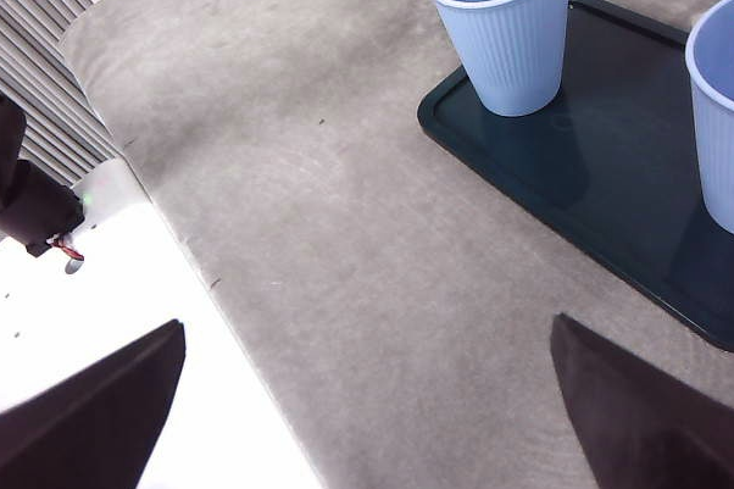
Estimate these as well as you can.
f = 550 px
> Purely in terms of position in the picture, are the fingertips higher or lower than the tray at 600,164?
lower
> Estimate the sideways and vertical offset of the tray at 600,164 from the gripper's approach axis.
right by 143 millimetres; down by 30 millimetres
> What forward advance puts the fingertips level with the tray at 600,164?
223 millimetres
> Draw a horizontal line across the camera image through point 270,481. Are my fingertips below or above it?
above
